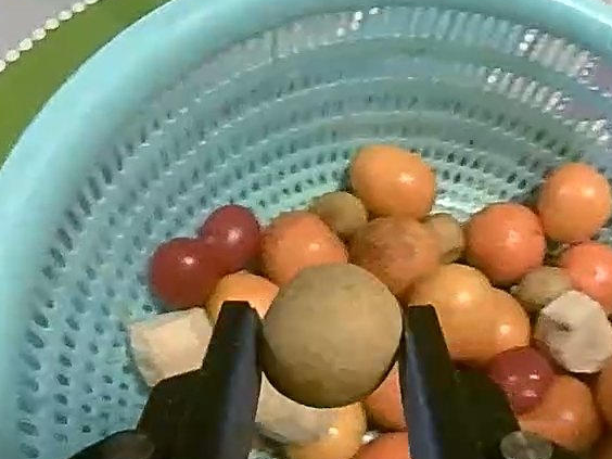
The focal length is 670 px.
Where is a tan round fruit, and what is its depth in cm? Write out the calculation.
Location: (329, 341)
Edges: (332, 265), (332, 407)
Apparent span = 407 − 265 = 142 px
True span ≈ 2.4 cm
Distance from the camera = focal length × true span ÷ apparent span = 670 × 2.4 ÷ 142 = 11.3 cm
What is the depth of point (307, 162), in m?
0.31
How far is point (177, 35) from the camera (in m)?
0.22
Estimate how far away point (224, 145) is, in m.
0.27
